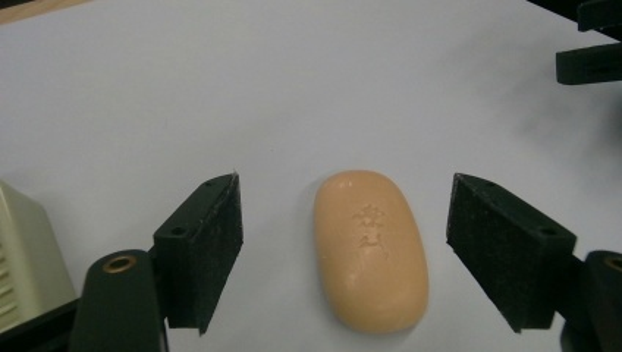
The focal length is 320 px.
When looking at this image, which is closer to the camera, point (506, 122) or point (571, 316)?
point (571, 316)

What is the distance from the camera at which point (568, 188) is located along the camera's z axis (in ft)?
0.73

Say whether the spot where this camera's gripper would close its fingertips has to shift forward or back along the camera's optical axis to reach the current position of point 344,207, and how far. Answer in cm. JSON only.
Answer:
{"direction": "forward", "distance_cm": 6.4}

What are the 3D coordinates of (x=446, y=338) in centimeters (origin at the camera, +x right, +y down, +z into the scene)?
(7.0, 8.4, 16.3)

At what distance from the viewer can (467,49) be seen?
30.9 centimetres

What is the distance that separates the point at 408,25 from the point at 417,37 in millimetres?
20

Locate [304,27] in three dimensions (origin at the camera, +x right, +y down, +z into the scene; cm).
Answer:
(-0.7, -14.7, 31.3)

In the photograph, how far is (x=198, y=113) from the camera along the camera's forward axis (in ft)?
0.79

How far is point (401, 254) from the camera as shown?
6.37 inches

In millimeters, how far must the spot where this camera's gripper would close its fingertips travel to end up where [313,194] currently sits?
94

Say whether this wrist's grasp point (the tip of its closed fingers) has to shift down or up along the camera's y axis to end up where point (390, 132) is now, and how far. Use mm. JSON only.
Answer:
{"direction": "up", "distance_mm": 41}

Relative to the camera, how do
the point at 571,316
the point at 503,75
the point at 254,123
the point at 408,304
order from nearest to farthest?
the point at 571,316 → the point at 408,304 → the point at 254,123 → the point at 503,75

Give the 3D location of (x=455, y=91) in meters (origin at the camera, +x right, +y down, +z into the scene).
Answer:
(0.124, -0.073, 0.273)

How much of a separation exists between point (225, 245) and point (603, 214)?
0.25 metres

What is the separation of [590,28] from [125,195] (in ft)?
1.28

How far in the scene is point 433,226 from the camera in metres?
0.20

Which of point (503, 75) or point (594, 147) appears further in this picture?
point (503, 75)

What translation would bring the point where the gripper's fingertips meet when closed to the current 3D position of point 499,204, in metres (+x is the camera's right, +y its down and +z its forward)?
(0.038, 0.000, -0.033)

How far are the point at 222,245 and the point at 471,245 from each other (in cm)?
6.9

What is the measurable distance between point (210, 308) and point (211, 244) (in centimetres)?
1.6

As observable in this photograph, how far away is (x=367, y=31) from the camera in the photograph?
1.036ft

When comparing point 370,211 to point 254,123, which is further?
point 254,123

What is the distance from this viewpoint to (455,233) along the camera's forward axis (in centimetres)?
9.8

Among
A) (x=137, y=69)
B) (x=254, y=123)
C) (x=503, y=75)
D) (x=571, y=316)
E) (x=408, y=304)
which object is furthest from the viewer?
(x=503, y=75)

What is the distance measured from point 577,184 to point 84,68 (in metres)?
0.39

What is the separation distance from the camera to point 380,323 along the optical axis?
0.15 metres

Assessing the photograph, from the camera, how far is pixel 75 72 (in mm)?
257
